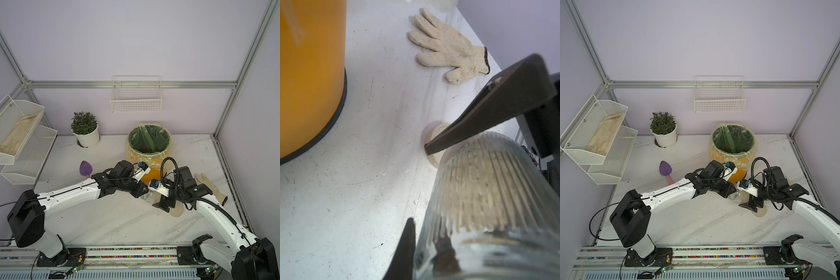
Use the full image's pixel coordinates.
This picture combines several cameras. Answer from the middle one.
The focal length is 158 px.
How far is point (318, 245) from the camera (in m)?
0.179
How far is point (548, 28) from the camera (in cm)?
39.4
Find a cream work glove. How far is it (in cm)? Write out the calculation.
Position in the image: (449, 53)
Endpoints: (413, 30), (479, 72)
Apparent size = sqrt((479 - 413)^2 + (72 - 30)^2) = 78 px
Real size ≈ 17.8 cm
Depth = focal length * real size / apparent size = 158 * 17.8 / 78 = 36.1 cm
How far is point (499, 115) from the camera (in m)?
0.085
